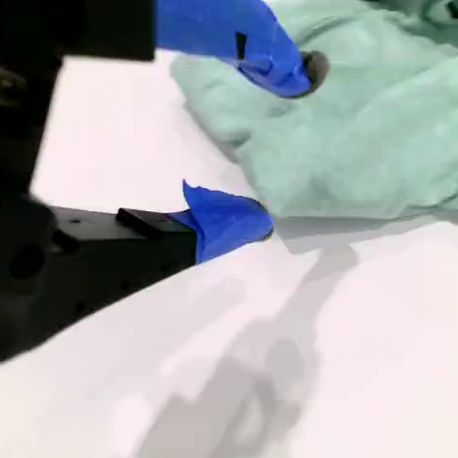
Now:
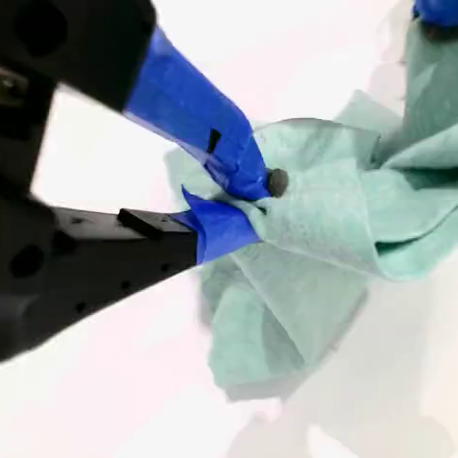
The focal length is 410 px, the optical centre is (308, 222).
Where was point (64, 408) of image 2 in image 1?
[168, 310]
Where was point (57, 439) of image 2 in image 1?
[159, 339]
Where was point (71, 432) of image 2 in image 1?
[174, 334]
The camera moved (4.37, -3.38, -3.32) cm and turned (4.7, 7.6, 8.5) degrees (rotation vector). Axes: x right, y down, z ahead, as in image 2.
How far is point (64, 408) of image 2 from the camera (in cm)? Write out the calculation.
In image 1: (168, 310)
Lens distortion: too large to triangulate
Depth by eye ≈ 23.8 cm
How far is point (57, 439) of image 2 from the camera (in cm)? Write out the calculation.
In image 1: (159, 339)
Lens distortion: too large to triangulate
Depth by eye ≈ 22.9 cm
